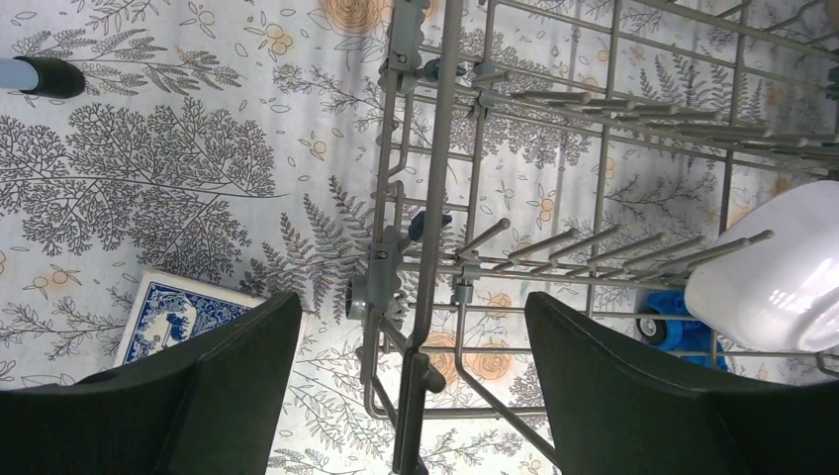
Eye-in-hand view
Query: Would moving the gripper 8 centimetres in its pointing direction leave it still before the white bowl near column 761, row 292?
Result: no
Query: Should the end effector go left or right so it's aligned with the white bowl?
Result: right
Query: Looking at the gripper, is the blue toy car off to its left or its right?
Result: right
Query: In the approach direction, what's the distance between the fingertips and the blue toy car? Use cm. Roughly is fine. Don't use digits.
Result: six centimetres
